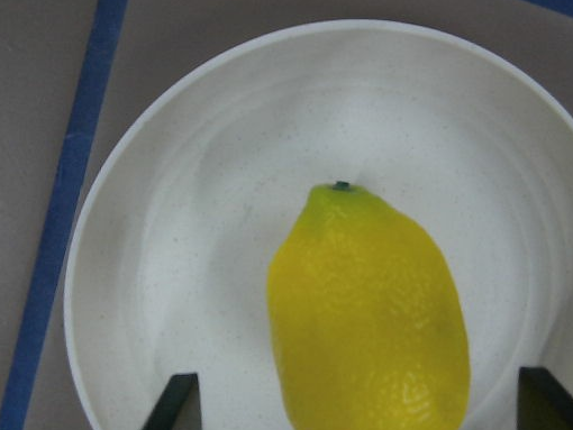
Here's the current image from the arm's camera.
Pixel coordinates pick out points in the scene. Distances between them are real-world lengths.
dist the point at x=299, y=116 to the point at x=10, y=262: 5 inches.
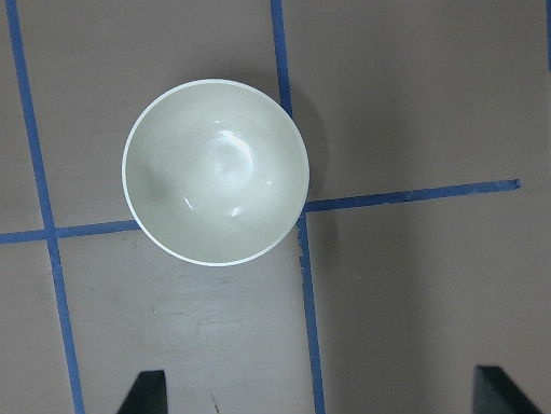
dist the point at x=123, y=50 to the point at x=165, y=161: 4 inches.
